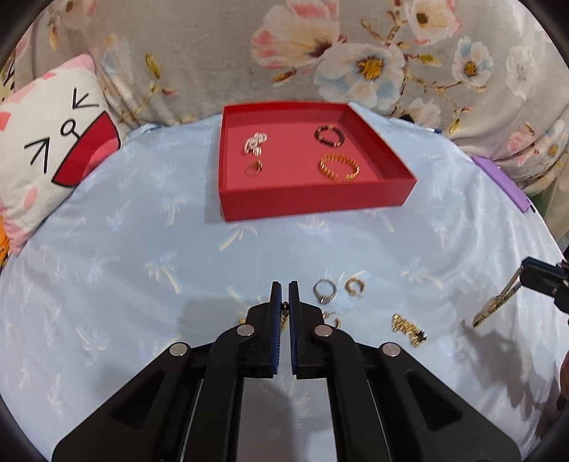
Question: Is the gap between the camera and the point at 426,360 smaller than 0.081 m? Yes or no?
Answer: No.

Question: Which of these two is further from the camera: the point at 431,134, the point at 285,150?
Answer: point at 431,134

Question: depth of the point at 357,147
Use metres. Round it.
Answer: 0.36

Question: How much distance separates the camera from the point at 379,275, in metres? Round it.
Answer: 0.20

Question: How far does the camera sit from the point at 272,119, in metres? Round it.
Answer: 0.38

